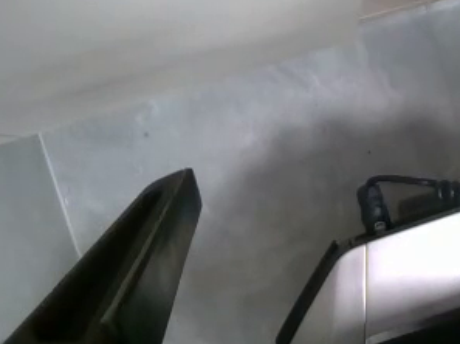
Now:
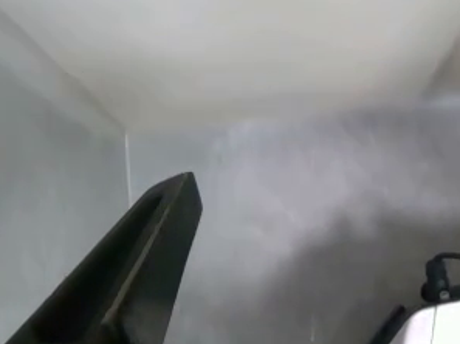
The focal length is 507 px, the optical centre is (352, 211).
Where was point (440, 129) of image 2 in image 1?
[392, 51]
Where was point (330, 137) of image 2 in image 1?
[262, 81]
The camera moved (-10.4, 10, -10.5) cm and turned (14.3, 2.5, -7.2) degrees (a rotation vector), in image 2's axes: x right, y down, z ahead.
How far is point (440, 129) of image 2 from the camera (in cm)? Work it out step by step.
Match in image 1: (392, 51)
Lens distortion: small
Corrected for the turn = (392, 51) rotated by (-14.3, -2.5, 7.2) degrees = (380, 187)
Shift in x = 380 − 440 = -60 px
Pixels from centre = 380 − 352 = 28 px
Depth = (focal length × move right − pixels from centre × move ahead) / shift = (507 × (-10.4) − 28 × (-10.5)) / (-60) = (-5272.8 − (-294)) / (-60) = -4978.8 / (-60) = 83.0 cm
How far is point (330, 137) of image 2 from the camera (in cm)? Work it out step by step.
Match in image 1: (262, 81)
Lens distortion: small
Corrected for the turn = (262, 81) rotated by (-14.3, -2.5, 7.2) degrees = (251, 198)
Shift in x = 251 − 330 = -79 px
Pixels from centre = 251 − 352 = -101 px
Depth = (focal length × move right − pixels from centre × move ahead) / shift = (507 × (-10.4) − (-101) × (-10.5)) / (-79) = (-5272.8 − 1060.5) / (-79) = -6333.3 / (-79) = 80.2 cm
